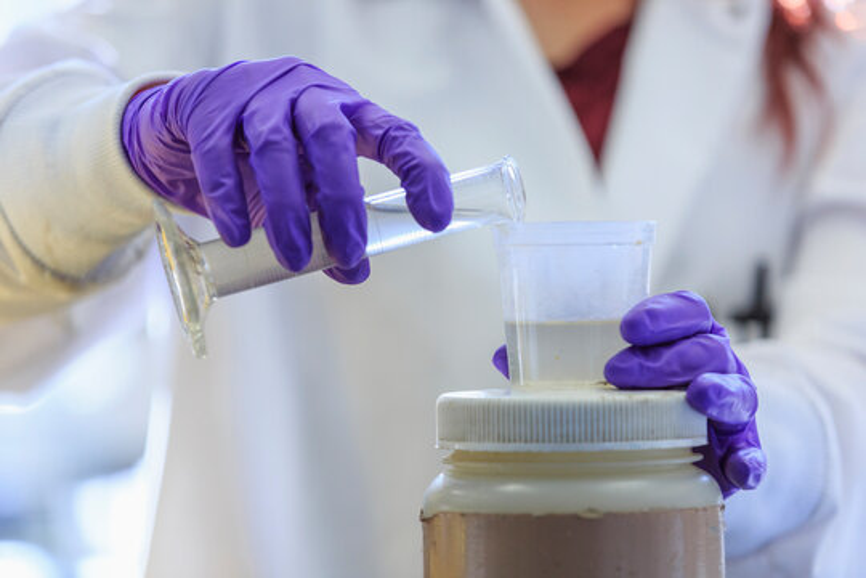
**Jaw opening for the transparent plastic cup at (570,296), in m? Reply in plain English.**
In reality, the transparent plastic cup at (570,296) is 0.062 meters wide.

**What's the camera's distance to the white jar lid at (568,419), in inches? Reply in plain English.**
The white jar lid at (568,419) is at a depth of 25.5 inches.

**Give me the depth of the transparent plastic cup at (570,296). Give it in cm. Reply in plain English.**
The distance from the camera to the transparent plastic cup at (570,296) is 72.1 centimeters.

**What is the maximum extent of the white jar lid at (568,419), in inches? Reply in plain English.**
The true length of the white jar lid at (568,419), not its pixel size, is 4.4 inches.

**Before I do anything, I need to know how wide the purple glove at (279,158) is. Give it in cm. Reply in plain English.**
The purple glove at (279,158) measures 9.2 centimeters across.

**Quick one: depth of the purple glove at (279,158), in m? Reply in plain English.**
The camera sees the purple glove at (279,158) at a depth of 0.716 meters.

